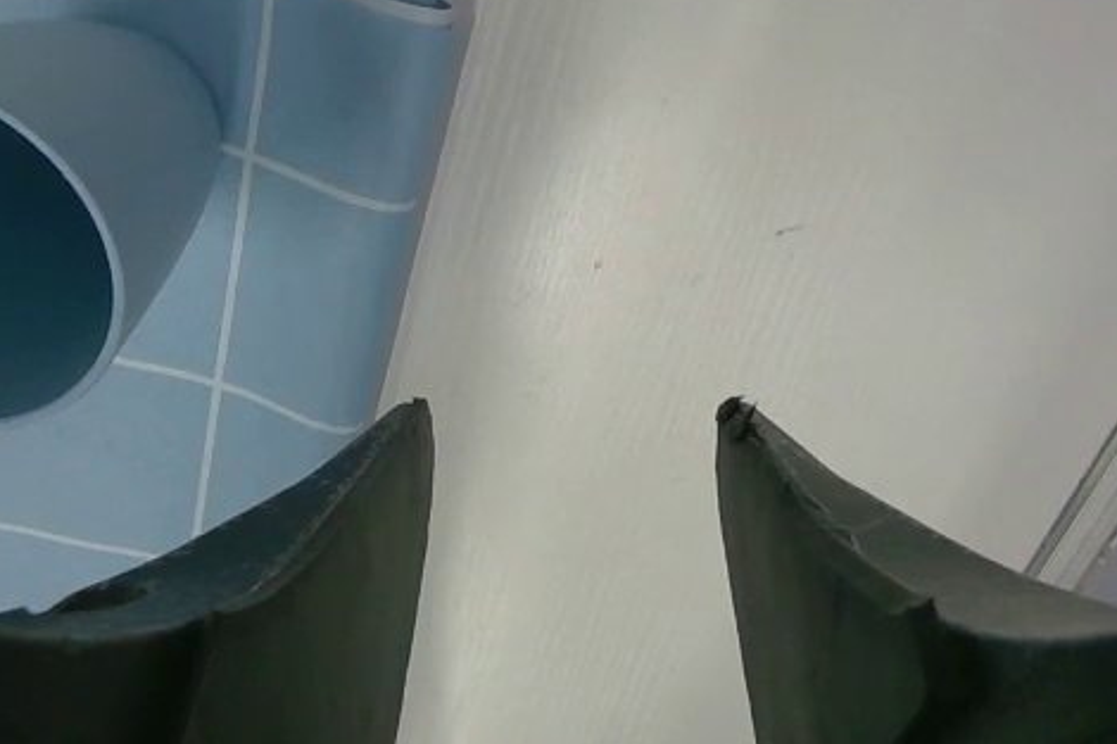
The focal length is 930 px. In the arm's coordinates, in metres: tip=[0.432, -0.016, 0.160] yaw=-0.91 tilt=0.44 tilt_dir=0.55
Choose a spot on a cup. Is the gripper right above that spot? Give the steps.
Cup: pixel (22, 169)
Where the gripper would land: (551, 154)
Error right in the image ≈ -0.142 m
Error up in the image ≈ 0.006 m
Image right, in the arm's axes = (cos(yaw), sin(yaw)) = (cos(-0.91), sin(-0.91)) = (0.614, -0.790)
Image up, in the arm's axes = (-sin(yaw), cos(yaw)) = (0.790, 0.614)
Move = error right × image right + error up × image up = -0.142 × (0.614, -0.790) + 0.006 × (0.790, 0.614) = (-0.082, 0.116) m
New position = tip + move = (0.432, -0.016) + (-0.082, 0.116) = (0.350, 0.100) m
Distance to move = √((-0.082)² + 0.116²) = 0.142 m
Lined up (within 0.02 m)? 0.142 ≥ 0.02, so no
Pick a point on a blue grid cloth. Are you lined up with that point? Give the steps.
Blue grid cloth: pixel (248, 372)
Where the gripper would land: (551, 154)
Error right in the image ≈ -0.101 m
Error up in the image ≈ -0.072 m
Image right, in the arm's axes = (cos(yaw), sin(yaw)) = (cos(-0.91), sin(-0.91)) = (0.614, -0.790)
Image up, in the arm's axes = (-sin(yaw), cos(yaw)) = (0.790, 0.614)
Move = error right × image right + error up × image up = -0.101 × (0.614, -0.790) + (-0.072) × (0.790, 0.614) = (-0.119, 0.036) m
New position = tip + move = (0.432, -0.016) + (-0.119, 0.036) = (0.313, 0.020) m
Distance to move = √((-0.119)² + 0.036²) = 0.124 m
Lined up (within 0.02 m)? 0.124 ≥ 0.02, so no
